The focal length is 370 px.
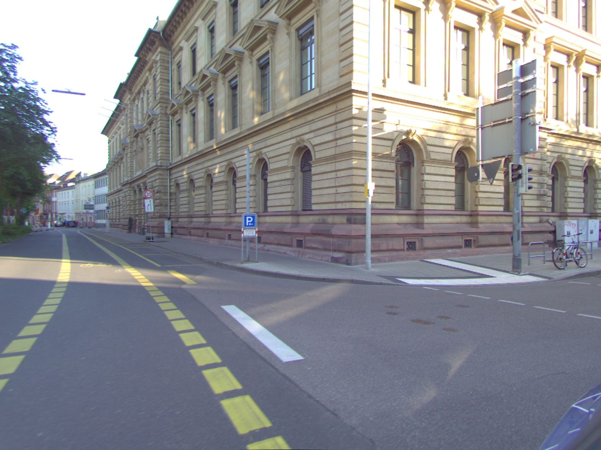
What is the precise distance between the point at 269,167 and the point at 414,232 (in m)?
7.13

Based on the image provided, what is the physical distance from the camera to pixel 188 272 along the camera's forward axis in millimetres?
11314

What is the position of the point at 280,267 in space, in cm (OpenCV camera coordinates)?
(-63, 129, 1178)

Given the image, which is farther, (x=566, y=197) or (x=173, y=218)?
(x=173, y=218)

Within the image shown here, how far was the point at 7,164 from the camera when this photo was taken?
27.7m

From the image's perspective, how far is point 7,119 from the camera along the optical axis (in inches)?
652

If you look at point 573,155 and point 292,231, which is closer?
point 292,231

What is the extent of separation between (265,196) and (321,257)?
6.22m

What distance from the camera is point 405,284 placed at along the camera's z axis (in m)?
9.78

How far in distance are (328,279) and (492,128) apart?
25.0 feet

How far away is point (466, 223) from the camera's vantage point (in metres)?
14.8

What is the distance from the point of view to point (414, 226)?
46.1 ft

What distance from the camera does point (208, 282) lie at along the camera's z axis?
9426 millimetres

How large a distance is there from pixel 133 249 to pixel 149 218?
14.3 m

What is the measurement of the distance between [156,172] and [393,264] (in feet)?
80.8

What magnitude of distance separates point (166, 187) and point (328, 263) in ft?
72.8

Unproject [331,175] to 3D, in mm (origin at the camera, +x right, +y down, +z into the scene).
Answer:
(1100, -1716, 13458)

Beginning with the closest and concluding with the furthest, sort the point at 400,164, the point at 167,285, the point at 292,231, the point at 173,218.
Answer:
1. the point at 167,285
2. the point at 400,164
3. the point at 292,231
4. the point at 173,218

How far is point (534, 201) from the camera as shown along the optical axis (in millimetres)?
17400

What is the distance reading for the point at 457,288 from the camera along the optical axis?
360 inches

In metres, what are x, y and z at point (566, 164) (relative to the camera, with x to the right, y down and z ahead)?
(13.61, -3.01, 19.66)

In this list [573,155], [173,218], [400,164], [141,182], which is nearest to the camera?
[400,164]
